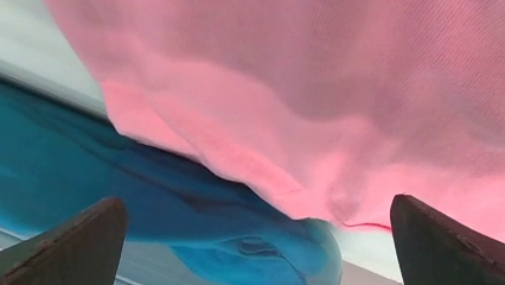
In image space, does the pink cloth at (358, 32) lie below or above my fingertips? above
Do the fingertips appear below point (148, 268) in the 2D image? no
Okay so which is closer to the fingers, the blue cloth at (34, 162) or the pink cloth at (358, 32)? pink cloth
